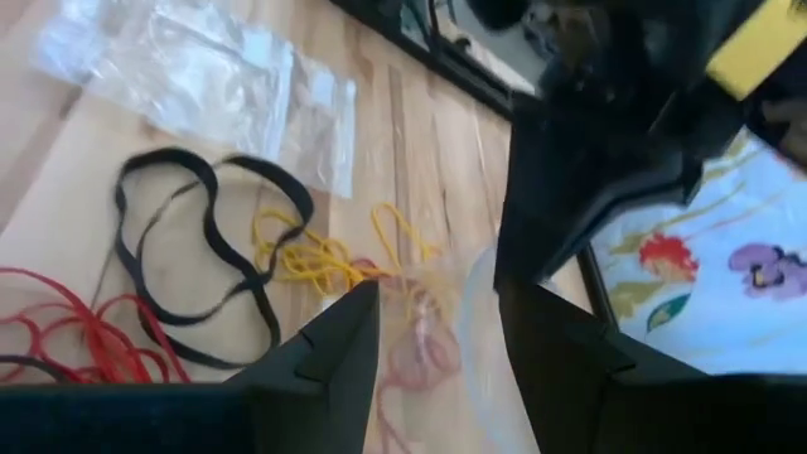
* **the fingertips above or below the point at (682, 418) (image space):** Above
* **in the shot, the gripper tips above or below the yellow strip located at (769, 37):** Below
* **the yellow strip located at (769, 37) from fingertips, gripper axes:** Right: 10.1 cm, up: 6.6 cm, forward: 4.0 cm
